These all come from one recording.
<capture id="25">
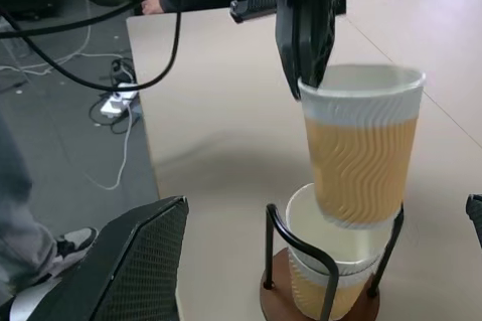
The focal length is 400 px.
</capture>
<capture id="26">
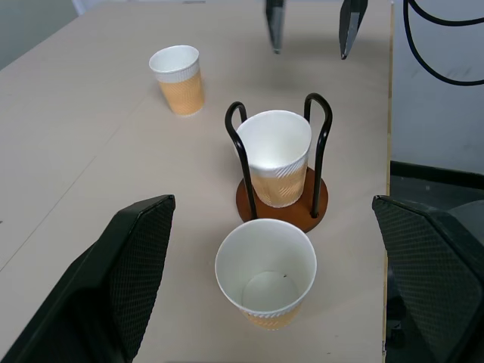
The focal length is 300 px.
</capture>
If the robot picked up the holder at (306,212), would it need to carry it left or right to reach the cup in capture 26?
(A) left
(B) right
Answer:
(A)
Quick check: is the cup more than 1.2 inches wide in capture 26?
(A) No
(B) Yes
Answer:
(B)
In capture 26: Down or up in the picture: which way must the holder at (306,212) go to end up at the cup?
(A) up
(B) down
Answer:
(A)
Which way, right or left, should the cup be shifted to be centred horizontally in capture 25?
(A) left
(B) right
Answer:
(A)
